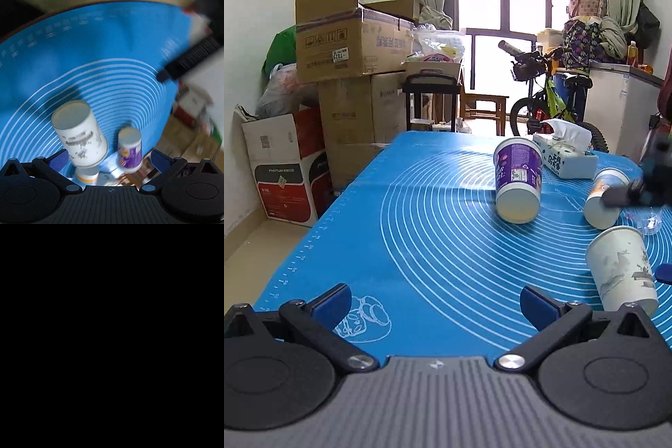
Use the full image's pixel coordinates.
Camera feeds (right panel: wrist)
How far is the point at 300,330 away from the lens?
0.225 ft

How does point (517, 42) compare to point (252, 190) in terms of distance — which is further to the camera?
point (517, 42)

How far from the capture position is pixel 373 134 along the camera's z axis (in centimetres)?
79.4

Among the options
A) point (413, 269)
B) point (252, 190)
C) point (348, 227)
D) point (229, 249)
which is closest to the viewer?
point (413, 269)

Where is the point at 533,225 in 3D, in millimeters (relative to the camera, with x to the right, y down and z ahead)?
(105, 2, 306)

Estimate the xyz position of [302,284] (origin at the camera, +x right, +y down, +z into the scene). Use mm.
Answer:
(-138, 57, 211)

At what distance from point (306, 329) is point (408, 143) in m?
0.535

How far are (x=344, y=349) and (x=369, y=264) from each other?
18.5 cm

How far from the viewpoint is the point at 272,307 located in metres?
0.184

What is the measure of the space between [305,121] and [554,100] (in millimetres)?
1169

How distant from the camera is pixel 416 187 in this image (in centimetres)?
37.6

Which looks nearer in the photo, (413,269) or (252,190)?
(413,269)

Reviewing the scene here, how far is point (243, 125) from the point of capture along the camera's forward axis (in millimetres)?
769

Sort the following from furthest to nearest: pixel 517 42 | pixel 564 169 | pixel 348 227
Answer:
pixel 517 42
pixel 564 169
pixel 348 227

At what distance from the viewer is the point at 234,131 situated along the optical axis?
0.743 metres

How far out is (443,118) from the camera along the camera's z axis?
1.820 metres

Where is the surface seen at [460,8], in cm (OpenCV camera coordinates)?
(12.7, -186.9, 164.8)

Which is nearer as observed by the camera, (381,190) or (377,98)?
(381,190)

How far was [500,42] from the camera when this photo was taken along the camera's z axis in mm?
1114

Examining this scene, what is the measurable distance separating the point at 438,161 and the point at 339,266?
294 millimetres

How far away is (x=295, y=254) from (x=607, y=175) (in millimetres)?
416

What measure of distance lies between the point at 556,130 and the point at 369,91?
0.578 metres

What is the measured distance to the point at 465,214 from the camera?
31.8 centimetres
